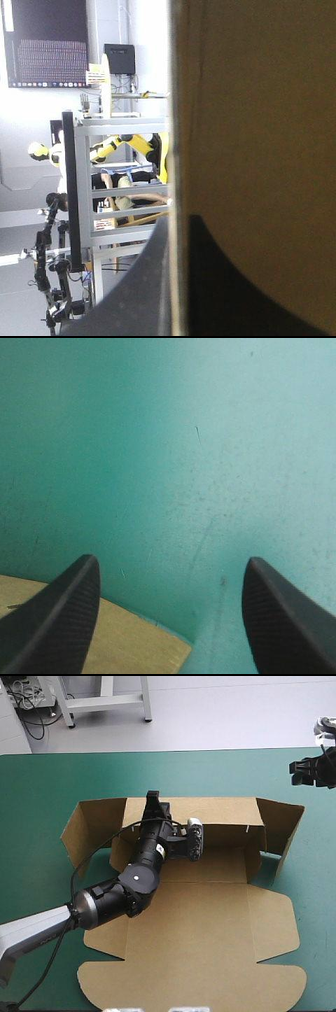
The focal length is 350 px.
(1) How far from the camera would you say the point at (x=81, y=64) is, in m?
Solution: Approximately 5.45 meters
(2) What is the depth value of the point at (x=82, y=166), in m?
Solution: Approximately 1.70 meters
(3) The point at (x=150, y=79) to the point at (x=15, y=88), how far, in m?
Solution: Approximately 2.24 meters
(4) Work out how far the point at (x=31, y=211) is from the point at (x=81, y=64). I need it in m.
Solution: Approximately 2.50 meters
(5) Check if the point at (x=31, y=211) is closer to camera than the point at (x=150, y=79).
Solution: No
(6) the depth at the point at (x=5, y=23), in m?
Solution: Approximately 5.07 meters
(7) How far is the point at (x=61, y=68) from me, looking through this camera, in m?
Solution: Approximately 5.40 meters
